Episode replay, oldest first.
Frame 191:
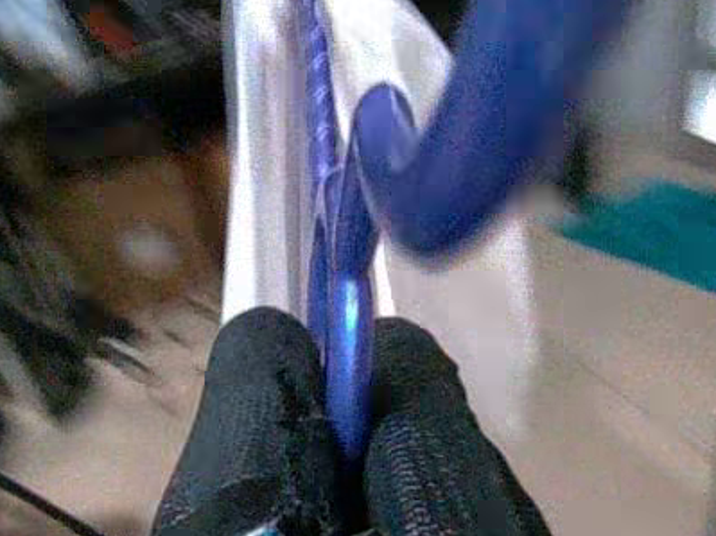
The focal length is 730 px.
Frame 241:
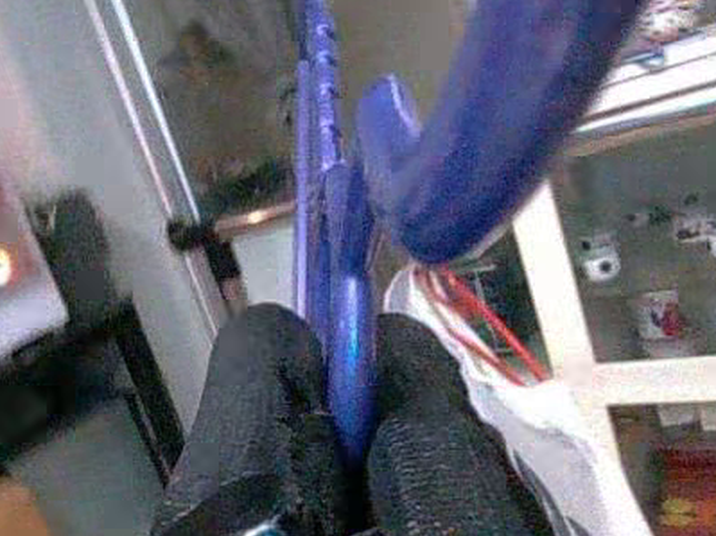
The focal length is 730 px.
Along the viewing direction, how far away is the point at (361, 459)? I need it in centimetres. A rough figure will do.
Roughly 7cm

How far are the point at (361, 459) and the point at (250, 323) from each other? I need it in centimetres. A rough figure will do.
Roughly 2cm

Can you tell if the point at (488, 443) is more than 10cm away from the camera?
Nope

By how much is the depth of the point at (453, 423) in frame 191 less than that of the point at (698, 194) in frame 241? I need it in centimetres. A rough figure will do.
88cm

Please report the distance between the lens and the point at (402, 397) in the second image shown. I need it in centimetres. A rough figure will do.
Roughly 8cm

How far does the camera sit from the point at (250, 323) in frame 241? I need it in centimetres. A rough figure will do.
Roughly 8cm

